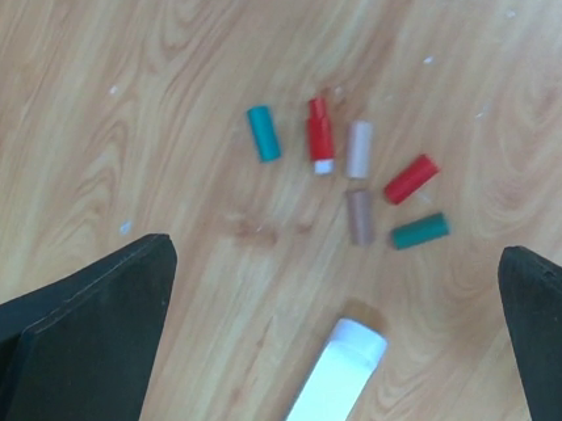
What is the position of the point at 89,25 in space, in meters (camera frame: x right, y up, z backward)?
(-0.111, 0.109, -0.339)

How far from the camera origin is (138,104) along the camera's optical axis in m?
0.340

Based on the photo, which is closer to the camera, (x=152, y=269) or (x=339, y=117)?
(x=152, y=269)

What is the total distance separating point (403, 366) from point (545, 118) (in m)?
0.160

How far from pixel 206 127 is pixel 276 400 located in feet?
0.554

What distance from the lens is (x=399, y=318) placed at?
32.2cm

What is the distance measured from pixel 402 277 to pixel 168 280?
0.190 metres

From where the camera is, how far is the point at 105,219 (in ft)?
1.176

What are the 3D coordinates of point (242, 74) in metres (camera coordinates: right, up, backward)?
(-0.021, 0.077, -0.321)

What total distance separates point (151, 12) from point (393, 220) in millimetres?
182

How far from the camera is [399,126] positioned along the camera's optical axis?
0.994 ft

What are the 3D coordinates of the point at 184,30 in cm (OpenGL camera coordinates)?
(-5.4, 10.3, -32.5)

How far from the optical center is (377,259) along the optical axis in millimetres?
319

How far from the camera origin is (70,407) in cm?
10.1

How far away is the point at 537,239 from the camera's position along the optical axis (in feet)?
0.965

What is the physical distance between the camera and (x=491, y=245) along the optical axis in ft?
0.988

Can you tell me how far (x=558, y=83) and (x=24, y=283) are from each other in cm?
34.3

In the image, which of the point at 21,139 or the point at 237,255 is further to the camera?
the point at 21,139

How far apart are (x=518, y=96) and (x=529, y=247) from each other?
8.1 centimetres

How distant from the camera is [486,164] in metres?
0.295

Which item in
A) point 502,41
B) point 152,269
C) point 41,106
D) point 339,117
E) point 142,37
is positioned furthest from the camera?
point 41,106

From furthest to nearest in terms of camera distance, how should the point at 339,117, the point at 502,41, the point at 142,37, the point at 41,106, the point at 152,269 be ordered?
the point at 41,106 → the point at 142,37 → the point at 339,117 → the point at 502,41 → the point at 152,269

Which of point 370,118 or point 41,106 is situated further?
point 41,106
